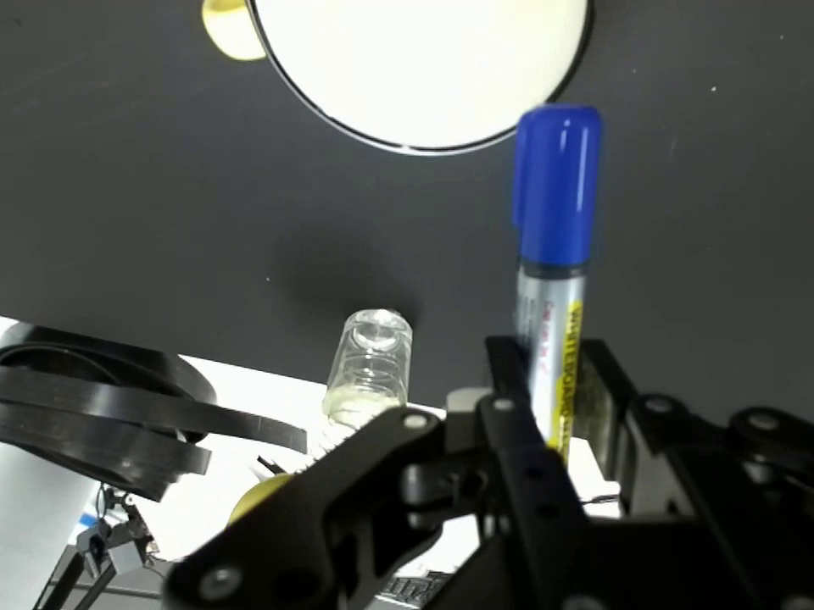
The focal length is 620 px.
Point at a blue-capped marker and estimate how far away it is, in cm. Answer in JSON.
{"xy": [560, 130], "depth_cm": 14.0}
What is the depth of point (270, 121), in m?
0.316
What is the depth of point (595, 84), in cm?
28.2
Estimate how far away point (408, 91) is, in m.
0.192
